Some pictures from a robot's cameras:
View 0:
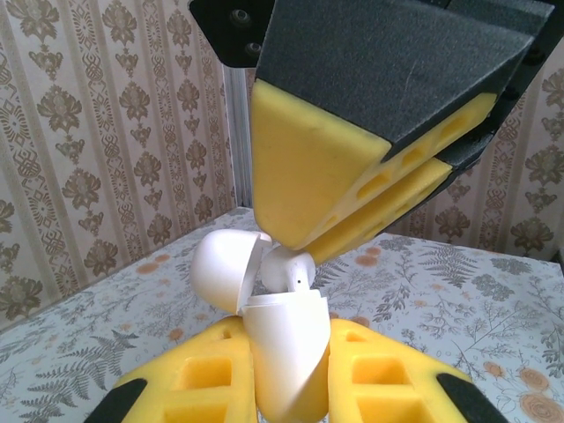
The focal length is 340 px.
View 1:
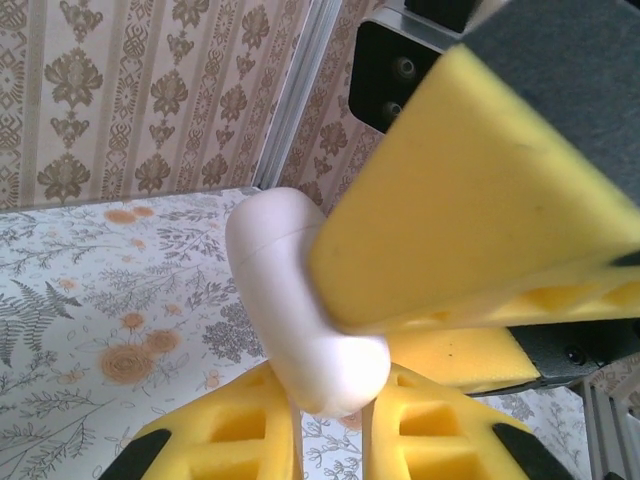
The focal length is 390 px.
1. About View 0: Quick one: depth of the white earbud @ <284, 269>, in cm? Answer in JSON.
{"estimate_cm": 9}
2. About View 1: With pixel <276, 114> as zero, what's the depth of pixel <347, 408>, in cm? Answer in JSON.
{"estimate_cm": -76}
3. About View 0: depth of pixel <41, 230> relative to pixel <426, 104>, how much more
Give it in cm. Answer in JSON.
{"estimate_cm": 49}
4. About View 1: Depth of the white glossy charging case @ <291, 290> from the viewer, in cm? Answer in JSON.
{"estimate_cm": 6}
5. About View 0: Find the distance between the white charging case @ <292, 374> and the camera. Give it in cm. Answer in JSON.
{"estimate_cm": 8}
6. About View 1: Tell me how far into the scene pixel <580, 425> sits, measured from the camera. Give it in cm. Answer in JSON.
{"estimate_cm": 53}
